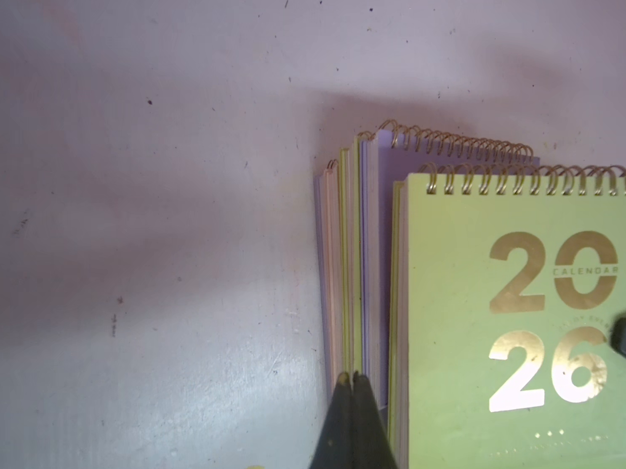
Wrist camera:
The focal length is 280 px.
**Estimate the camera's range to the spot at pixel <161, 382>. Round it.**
About 0.15 m from the camera.

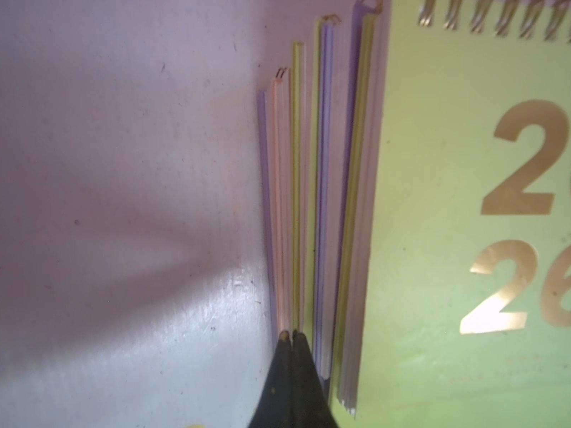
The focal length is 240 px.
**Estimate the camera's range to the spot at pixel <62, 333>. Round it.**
About 0.10 m from the camera.

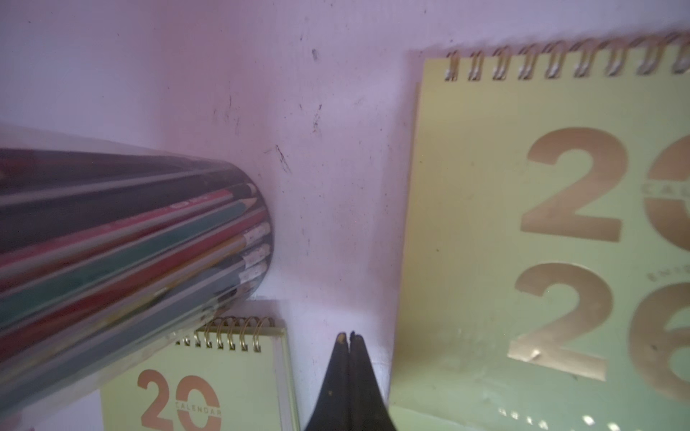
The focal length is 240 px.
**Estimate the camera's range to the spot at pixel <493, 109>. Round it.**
About 0.09 m from the camera.

